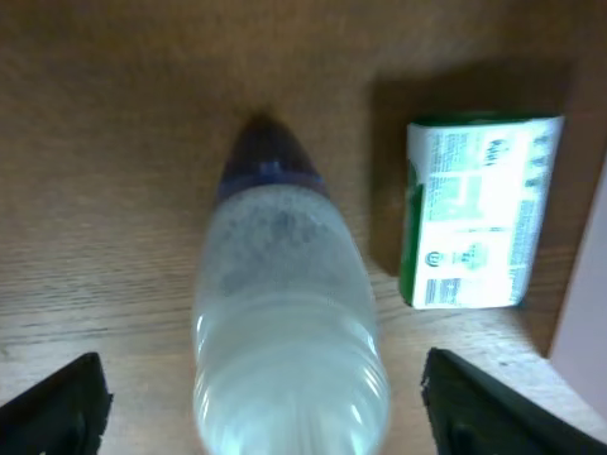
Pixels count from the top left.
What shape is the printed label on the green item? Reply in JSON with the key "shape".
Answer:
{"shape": "rectangular"}
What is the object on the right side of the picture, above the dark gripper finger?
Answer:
It is a small green and white package with printed text and a barcode.
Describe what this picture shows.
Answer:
A blurry, pale, rounded bottle-like object with a dark blue tip and a small green and white package are on a brown wooden surface, with two dark gripper fingers at the bottom and a pale edge at the right.
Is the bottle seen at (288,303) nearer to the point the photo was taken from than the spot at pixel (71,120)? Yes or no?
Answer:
yes
